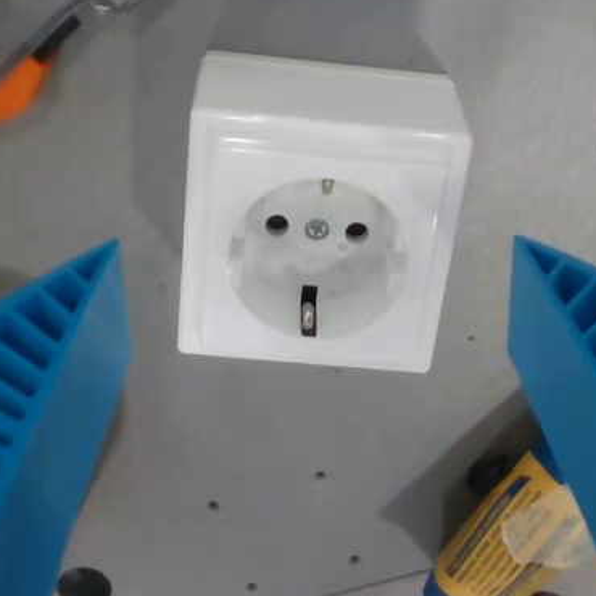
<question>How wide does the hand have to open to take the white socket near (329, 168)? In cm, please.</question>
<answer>A gripper closing on the white socket near (329, 168) needs an opening of about 6.0 cm.</answer>
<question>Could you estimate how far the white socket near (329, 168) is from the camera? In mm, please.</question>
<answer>The white socket near (329, 168) appears at a camera distance of 209 mm.</answer>
